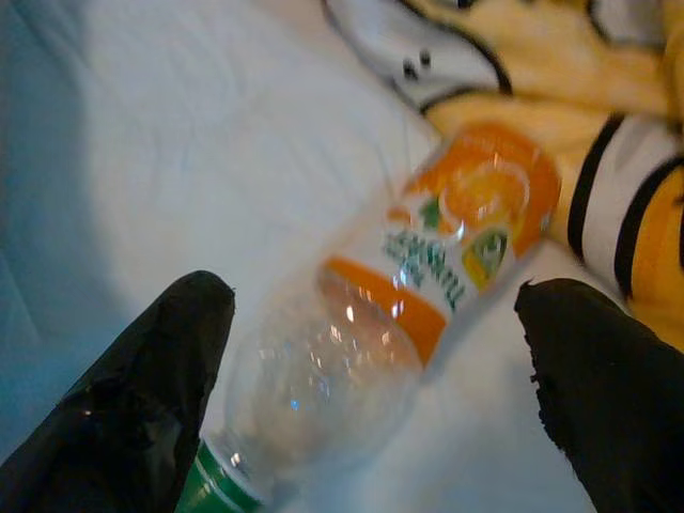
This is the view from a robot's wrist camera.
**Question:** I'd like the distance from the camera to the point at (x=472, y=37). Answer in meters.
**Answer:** 0.222 m

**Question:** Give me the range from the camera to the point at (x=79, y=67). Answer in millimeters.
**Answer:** 278 mm

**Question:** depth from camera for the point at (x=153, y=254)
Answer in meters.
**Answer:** 0.210 m

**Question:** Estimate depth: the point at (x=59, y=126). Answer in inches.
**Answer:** 10.0 in

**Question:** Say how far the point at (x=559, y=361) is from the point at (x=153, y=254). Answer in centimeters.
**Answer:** 18.2 cm

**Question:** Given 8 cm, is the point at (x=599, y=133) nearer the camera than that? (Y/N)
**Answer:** N

